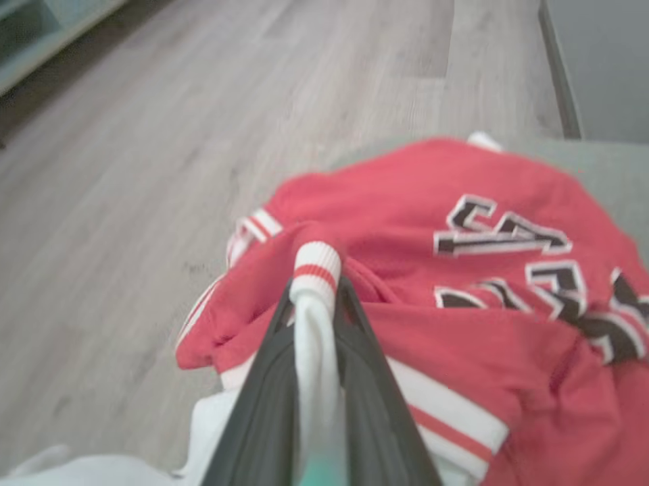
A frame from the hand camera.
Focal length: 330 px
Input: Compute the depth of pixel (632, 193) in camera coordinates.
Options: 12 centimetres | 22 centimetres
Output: 22 centimetres
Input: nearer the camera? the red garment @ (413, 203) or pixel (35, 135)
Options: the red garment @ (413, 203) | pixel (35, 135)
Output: the red garment @ (413, 203)
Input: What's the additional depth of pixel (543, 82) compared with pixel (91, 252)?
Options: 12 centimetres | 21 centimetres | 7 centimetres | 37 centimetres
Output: 12 centimetres
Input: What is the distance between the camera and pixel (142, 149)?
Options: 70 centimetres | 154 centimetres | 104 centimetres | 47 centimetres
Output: 104 centimetres
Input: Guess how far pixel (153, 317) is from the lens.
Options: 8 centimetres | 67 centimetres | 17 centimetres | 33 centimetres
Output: 67 centimetres
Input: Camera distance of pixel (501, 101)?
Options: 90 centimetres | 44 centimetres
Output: 90 centimetres
